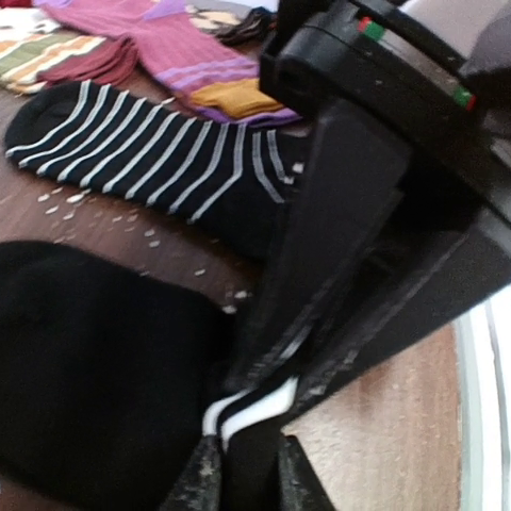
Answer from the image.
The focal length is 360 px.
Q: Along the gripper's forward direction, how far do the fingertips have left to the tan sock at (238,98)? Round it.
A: 16 cm
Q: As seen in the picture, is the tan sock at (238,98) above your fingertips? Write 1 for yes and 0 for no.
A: 1
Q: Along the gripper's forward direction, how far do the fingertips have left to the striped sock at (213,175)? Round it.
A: 10 cm
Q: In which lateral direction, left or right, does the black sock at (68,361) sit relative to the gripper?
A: left
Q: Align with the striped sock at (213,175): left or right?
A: left
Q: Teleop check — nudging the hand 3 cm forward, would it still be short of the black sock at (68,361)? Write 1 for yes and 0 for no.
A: 0
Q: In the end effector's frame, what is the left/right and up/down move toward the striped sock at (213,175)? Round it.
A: 2 cm left, 6 cm up
